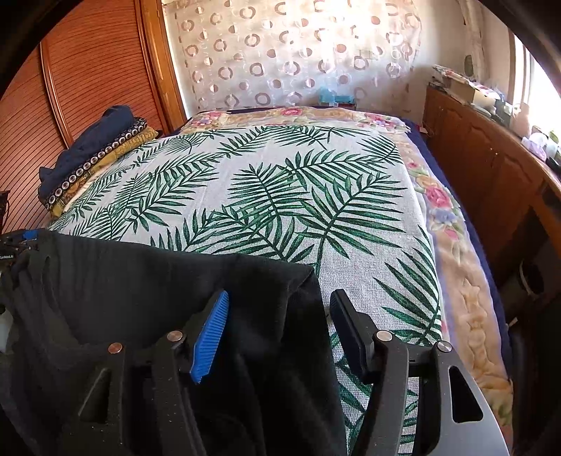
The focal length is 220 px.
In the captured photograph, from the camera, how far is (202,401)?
0.298ft

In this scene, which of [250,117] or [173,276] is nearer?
[173,276]

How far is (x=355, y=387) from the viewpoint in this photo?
0.10 m

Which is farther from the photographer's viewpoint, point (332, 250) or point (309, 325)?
point (332, 250)

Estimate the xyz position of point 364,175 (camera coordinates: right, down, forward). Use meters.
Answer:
(0.096, -0.073, 0.229)

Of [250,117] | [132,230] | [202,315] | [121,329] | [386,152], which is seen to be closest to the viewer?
[202,315]

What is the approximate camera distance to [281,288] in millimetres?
130

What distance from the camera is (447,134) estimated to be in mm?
1146

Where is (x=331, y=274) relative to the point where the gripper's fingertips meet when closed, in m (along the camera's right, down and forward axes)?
(0.034, -0.013, 0.021)

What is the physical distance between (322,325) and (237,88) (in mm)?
2244

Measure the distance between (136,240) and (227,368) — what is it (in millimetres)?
161

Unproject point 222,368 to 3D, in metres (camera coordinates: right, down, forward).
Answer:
(-0.032, 0.071, 0.103)

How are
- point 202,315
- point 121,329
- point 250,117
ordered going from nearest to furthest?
1. point 202,315
2. point 121,329
3. point 250,117

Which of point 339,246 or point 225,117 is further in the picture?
point 225,117

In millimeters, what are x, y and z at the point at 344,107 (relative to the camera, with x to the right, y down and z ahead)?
(519, -1073, 1496)

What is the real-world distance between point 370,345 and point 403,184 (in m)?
0.21

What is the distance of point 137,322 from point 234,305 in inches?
2.92

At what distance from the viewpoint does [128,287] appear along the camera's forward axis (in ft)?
0.46

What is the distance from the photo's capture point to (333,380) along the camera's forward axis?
0.10 m

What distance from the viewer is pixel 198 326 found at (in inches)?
3.36

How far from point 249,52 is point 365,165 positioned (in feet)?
6.61

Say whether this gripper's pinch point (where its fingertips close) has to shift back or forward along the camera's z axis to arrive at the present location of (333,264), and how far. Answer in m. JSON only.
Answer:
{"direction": "forward", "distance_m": 0.026}

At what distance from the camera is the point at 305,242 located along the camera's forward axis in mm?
171

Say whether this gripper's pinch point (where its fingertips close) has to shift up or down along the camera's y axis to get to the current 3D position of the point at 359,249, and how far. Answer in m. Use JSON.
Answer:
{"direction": "up", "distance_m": 0.029}

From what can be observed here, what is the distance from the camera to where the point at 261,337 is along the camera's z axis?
115mm

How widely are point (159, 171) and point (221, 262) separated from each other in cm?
22.8

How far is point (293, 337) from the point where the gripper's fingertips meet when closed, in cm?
2.4
